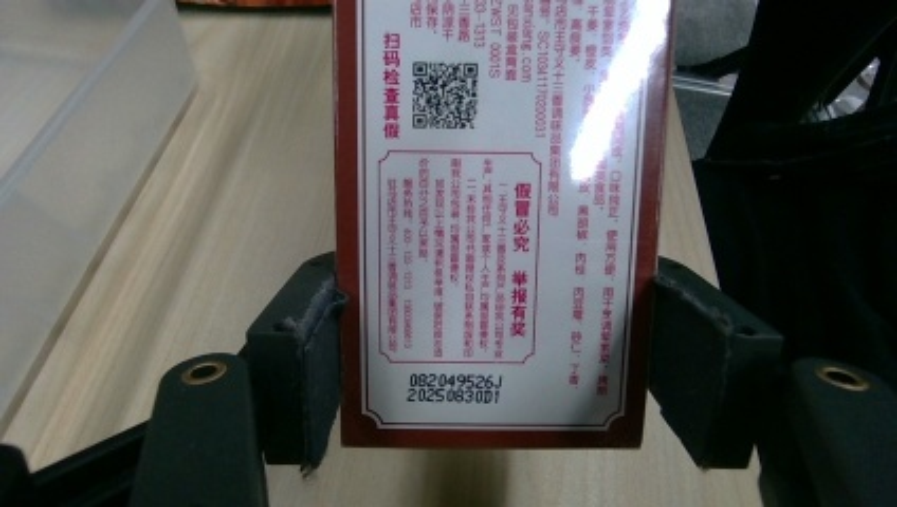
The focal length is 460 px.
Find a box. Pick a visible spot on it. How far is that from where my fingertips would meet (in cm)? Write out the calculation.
Where the fingertips would meet: at (487, 284), depth ~ 11.4 cm
Box: at (502, 91), depth ~ 7.9 cm
Forward = object depth - fingertip depth = 7.9 - 11.4 = -3.5 cm
Right of the fingertips ~ 0.0 cm
Down from the fingertips ~ -3.5 cm
Distance = sqrt(forward**2 + right**2 + down**2) = sqrt((-3.5)**2 + 0.0**2 + (-3.5)**2) = 4.9 cm
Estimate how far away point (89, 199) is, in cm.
15.0
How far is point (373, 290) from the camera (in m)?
0.083
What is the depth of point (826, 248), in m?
0.270
